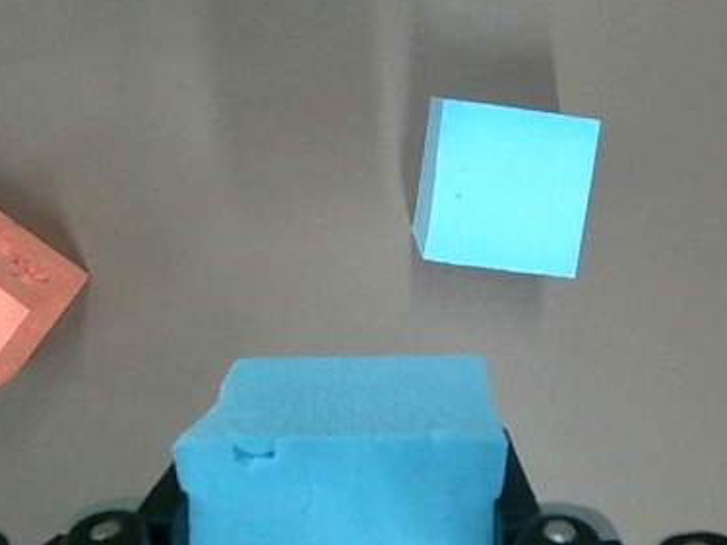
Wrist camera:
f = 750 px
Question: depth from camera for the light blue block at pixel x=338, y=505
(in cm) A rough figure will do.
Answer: Approximately 13 cm.

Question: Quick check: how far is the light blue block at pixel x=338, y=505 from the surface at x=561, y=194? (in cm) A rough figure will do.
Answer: Approximately 18 cm.

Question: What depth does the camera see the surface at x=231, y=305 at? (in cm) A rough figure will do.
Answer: Approximately 35 cm.

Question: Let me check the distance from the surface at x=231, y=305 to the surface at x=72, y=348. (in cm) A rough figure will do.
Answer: Approximately 8 cm.

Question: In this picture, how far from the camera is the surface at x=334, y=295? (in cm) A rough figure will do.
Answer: Approximately 35 cm.

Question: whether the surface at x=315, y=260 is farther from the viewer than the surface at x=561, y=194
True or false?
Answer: True.

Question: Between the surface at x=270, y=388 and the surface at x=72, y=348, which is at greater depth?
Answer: The surface at x=72, y=348.

